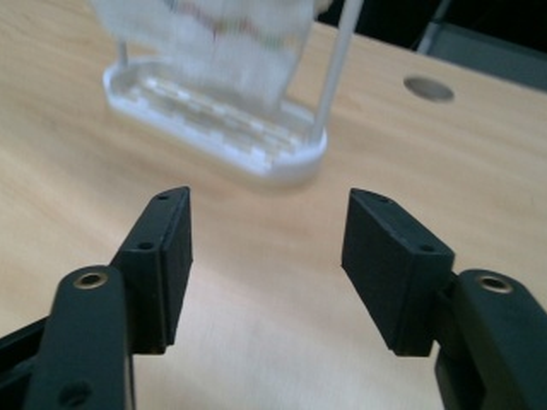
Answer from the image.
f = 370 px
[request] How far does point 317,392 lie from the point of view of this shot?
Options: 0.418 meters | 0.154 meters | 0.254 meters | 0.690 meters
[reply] 0.154 meters
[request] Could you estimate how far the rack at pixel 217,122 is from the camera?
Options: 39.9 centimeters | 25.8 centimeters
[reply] 25.8 centimeters
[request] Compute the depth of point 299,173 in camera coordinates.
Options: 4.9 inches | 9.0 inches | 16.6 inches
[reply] 9.0 inches
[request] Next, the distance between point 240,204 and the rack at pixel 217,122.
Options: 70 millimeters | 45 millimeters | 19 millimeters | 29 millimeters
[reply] 70 millimeters
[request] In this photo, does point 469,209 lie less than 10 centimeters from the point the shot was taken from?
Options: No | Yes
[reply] No
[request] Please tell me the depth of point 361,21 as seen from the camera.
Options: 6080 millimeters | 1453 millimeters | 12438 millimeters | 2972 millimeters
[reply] 1453 millimeters
